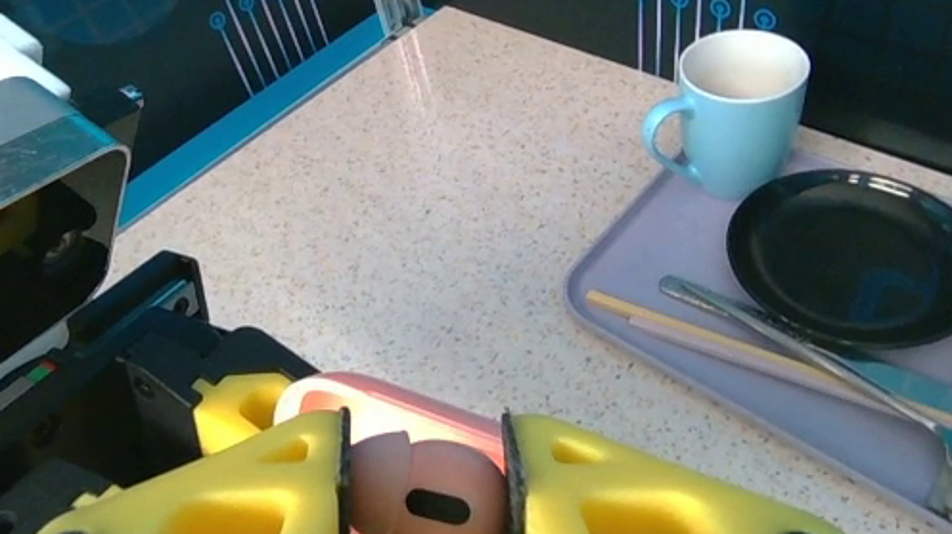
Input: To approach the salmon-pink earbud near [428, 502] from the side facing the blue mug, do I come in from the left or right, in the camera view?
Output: Right.
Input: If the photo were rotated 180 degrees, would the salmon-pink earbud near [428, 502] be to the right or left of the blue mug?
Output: Right.
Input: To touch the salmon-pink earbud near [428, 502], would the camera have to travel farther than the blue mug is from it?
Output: No.
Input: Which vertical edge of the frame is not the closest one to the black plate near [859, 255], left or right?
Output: Left.
